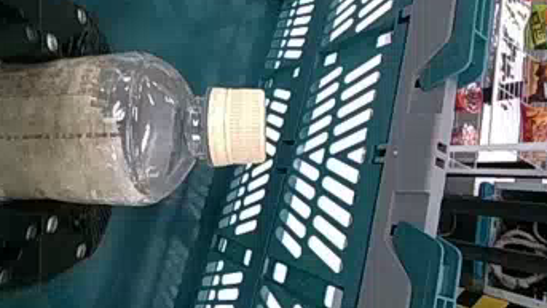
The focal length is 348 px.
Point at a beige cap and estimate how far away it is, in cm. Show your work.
Position in the image: (238, 126)
Edge pixels: (206, 126), (265, 126)
Span in the image = 265 - 206 = 59 px
True span ~ 2.4 cm
Distance = focal length * true span / span in the image = 348 * 2.4 / 59 = 14.2 cm
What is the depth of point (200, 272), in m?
0.357
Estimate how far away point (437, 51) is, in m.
0.191
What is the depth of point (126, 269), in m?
0.325
